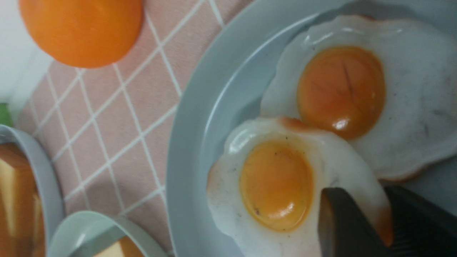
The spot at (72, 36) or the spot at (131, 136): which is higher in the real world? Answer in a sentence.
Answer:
The one that's higher is the spot at (72, 36).
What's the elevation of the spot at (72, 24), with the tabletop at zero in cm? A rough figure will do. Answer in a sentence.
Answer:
Relative to the tabletop, the height of the spot at (72, 24) is 4 cm.
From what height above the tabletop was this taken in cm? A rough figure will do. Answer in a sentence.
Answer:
The lens's height over the tabletop is 14 cm.
